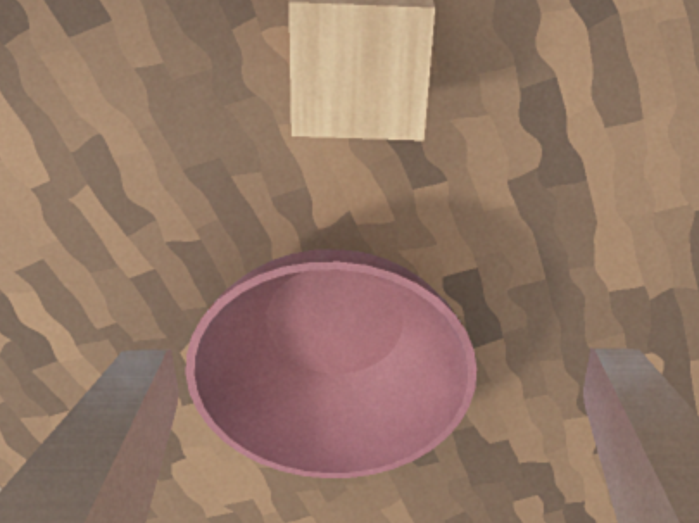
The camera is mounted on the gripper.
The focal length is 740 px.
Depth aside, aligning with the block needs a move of 0.5 cm to the left and 0.6 cm up.
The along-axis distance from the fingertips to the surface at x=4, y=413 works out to 16.1 cm.
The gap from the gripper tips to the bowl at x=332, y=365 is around 20.8 cm.
